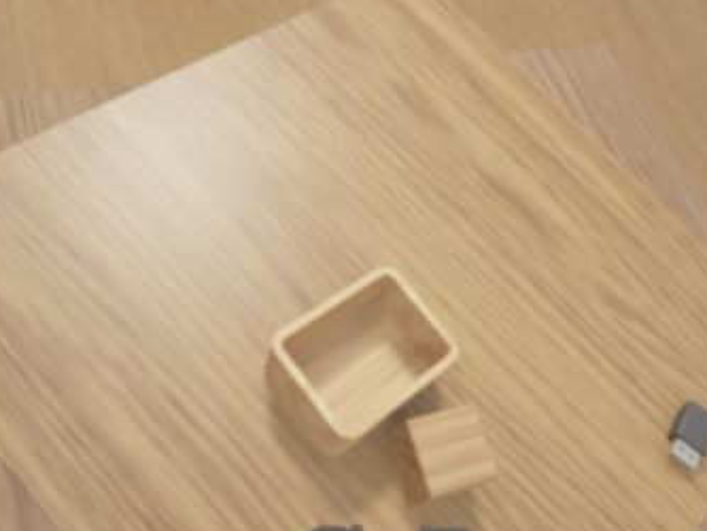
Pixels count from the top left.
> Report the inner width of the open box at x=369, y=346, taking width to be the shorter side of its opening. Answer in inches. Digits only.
2
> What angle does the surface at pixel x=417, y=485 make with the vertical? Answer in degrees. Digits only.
1
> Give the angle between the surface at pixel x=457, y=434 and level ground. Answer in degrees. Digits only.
0
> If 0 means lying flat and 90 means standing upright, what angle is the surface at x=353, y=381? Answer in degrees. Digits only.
0
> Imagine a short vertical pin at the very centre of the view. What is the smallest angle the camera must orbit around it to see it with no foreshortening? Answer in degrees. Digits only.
59
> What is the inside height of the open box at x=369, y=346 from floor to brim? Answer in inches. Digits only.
1
